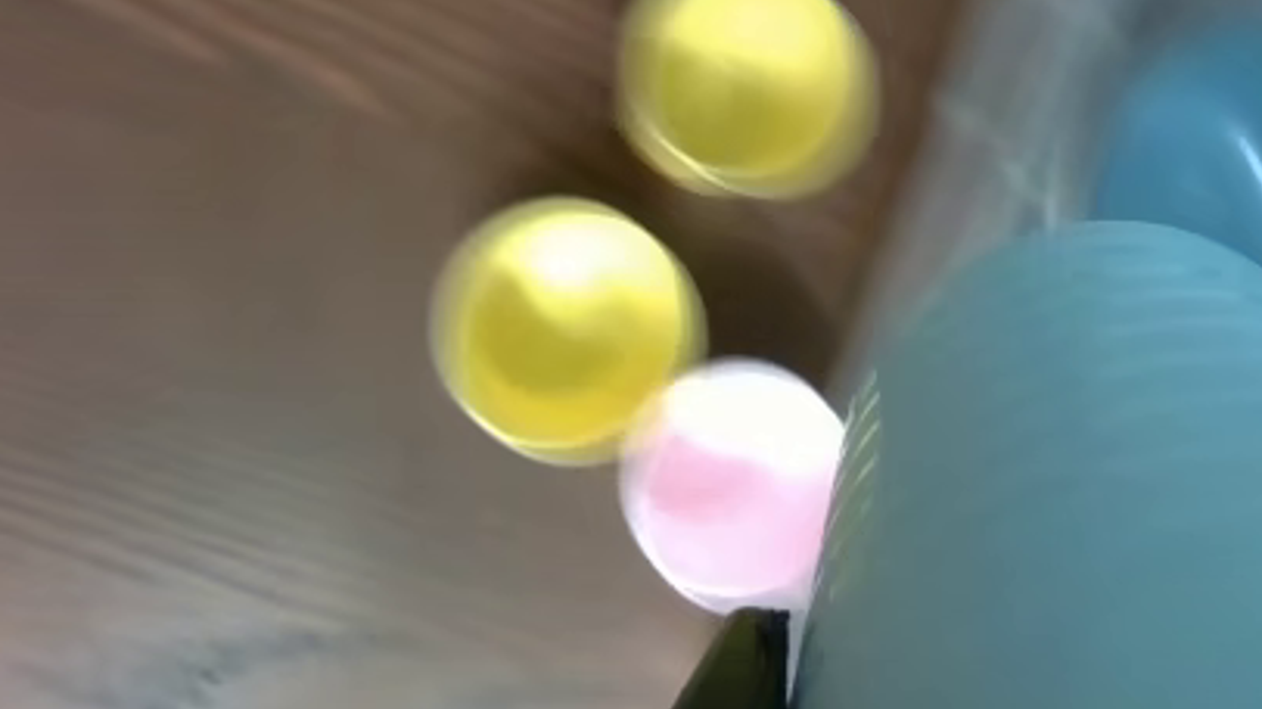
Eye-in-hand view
Prompt: Does the yellow bowl at (564, 315) have a width larger than 10 cm?
Response: No.

Prompt: The yellow bowl at (564, 315) remains still. In the picture, must the pink bowl at (735, 443) travel down or up to get to it?
Response: up

